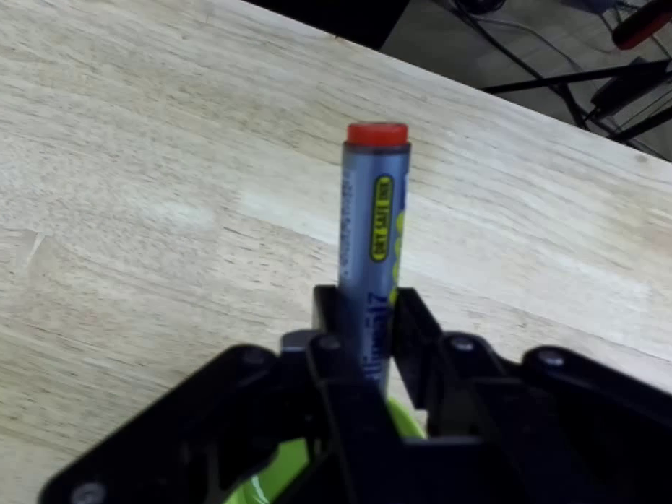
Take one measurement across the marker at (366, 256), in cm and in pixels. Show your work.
Actual size ≈ 1.7 cm
Opposite edges: (340, 254), (399, 259)
Size in the image = √((399 − 340)² + (259 − 254)²) = 59 px
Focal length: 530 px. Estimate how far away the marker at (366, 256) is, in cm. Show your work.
Depth = focal length × actual size / size in the image = 530 × 1.7 / 59 = 15.3 cm
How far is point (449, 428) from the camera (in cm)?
12.1
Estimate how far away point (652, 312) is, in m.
0.357
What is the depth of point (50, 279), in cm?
30.4
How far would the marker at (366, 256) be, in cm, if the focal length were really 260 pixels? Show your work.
Depth = focal length × actual size / size in the image = 260 × 1.7 / 59 = 7.5 cm
